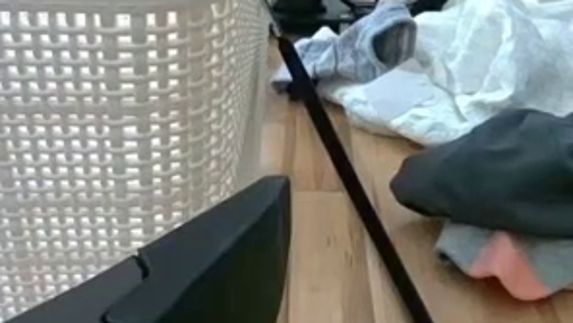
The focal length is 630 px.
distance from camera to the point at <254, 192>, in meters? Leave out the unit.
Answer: 0.102
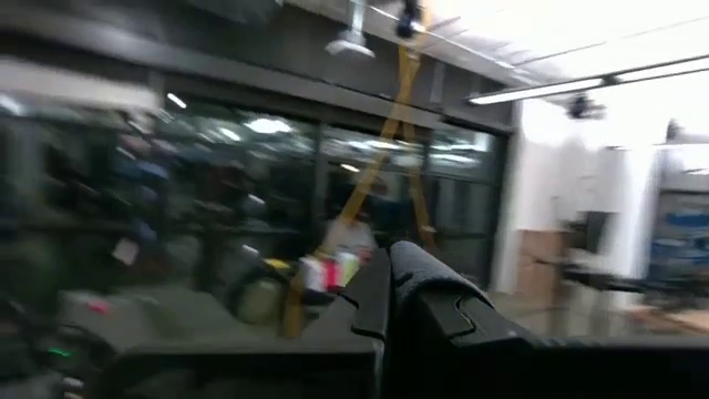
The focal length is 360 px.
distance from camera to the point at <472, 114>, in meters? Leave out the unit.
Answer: 4.821
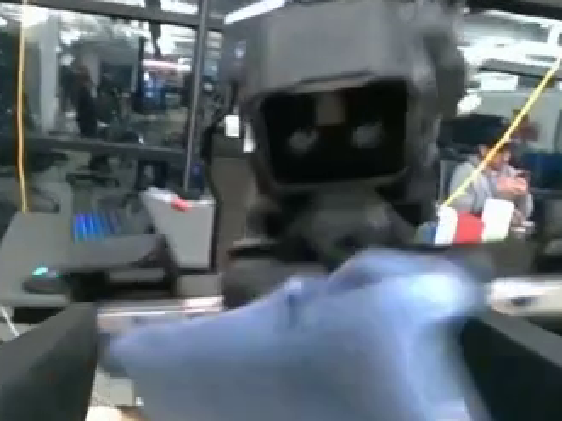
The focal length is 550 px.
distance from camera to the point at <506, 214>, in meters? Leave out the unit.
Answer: 2.370
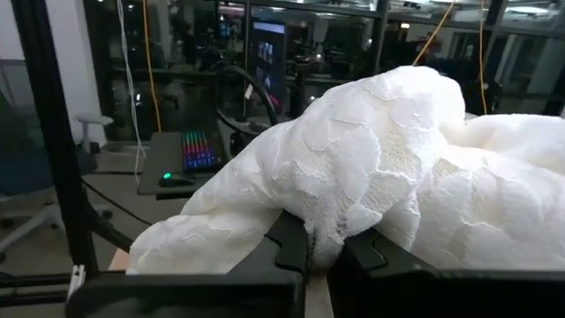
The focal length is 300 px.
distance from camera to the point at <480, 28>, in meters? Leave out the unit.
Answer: 3.582
